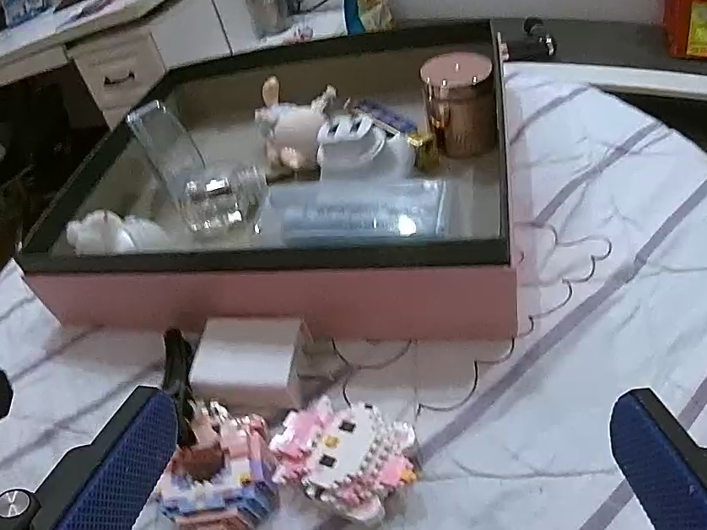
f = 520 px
> If the arm picks up the white-pink brick model at (349, 456) and sets it down on the pink-purple brick model at (224, 478), is its sideways motion in the image rightward?
no
> If the gripper ignored the item closer to the image's top edge, which of the white adapter or the pink-purple brick model at (224, 478) would it pick?
the pink-purple brick model
> If this picture were rotated 90 degrees clockwise, which of the white adapter or the pink-purple brick model at (224, 478) would be further left?
the pink-purple brick model
> In the camera image, which one lacks the other on its left side: the white-pink brick model at (349, 456) or the pink-purple brick model at (224, 478)?
the pink-purple brick model
> To reach the black hair clip from the image centre, should the gripper move away from or towards the image's right edge?
away from
